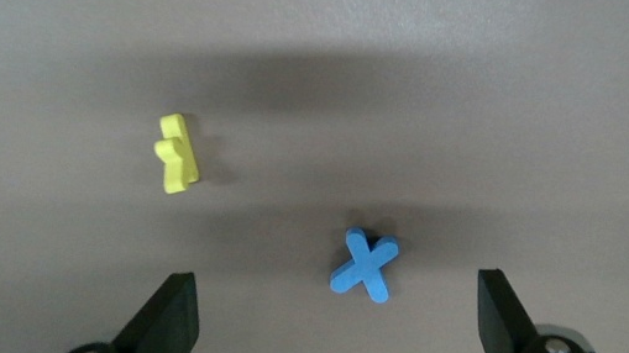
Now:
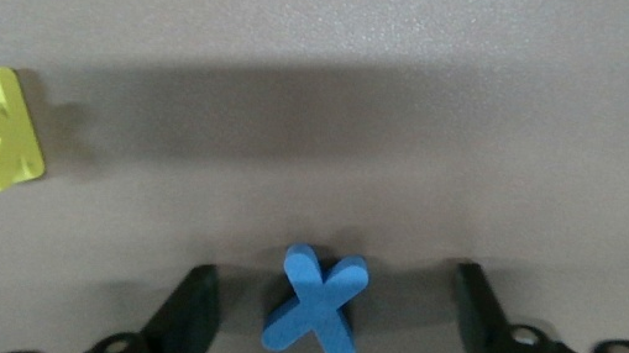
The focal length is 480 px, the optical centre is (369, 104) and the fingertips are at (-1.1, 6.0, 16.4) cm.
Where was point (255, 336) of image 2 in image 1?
[325, 282]
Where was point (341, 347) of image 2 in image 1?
[380, 292]
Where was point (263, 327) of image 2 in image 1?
[331, 278]
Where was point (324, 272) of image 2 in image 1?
[371, 245]
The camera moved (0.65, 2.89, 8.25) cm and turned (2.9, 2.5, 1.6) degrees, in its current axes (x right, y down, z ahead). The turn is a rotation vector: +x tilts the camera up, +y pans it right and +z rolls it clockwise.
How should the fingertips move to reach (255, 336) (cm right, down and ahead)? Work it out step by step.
In image 1: (325, 282)
Lens distortion: small
With the camera's turn undone = (325, 282) rotated by (-2.9, -2.5, -1.6) degrees = (308, 313)
Disparity in x = 308 - 255 = 53 px
Pixels from centre = 308 - 369 = -61 px
Depth = (focal length · move right - pixels from centre · move ahead) / disparity = (480 · 0.65 - (-61) · 8.25) / 53 = (312 - (-503.25)) / 53 = 815.25 / 53 = 15.4 cm
Right of the camera = (x - centre x) · depth / focal length = (255 - 369) · 15.4 / 480 = -3.7 cm
Down from the camera = (y - centre y) · depth / focal length = (336 - 104) · 15.4 / 480 = 7.4 cm
From the fingertips = (right, down, depth) - fingertips = (-3.7, 7.4, 15.4) - (-1.1, 6.0, 16.4) = (-2.6, 1.4, -1.0) cm
Between the fingers? maybe
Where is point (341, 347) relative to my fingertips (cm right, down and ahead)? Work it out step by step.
In image 1: (380, 292)
Lens distortion: small
With the camera's turn undone = (380, 292) rotated by (-2.9, -2.5, -1.6) degrees = (365, 320)
Disparity in y = 320 - 347 = -27 px
Pixels from centre = 320 - 104 = 216 px
Depth = (focal length · move down - pixels from centre · move ahead) / disparity = (480 · 2.89 - 216 · 8.25) / (-27) = (1387.2 - 1782) / (-27) = -394.8 / (-27) = 14.6 cm
Right of the camera = (x - centre x) · depth / focal length = (341 - 369) · 14.6 / 480 = -0.9 cm
Down from the camera = (y - centre y) · depth / focal length = (347 - 104) · 14.6 / 480 = 7.4 cm
From the fingertips = (right, down, depth) - fingertips = (-0.9, 7.4, 14.6) - (-1.1, 6.0, 16.4) = (0.2, 1.4, -1.8) cm
Between the fingers? maybe
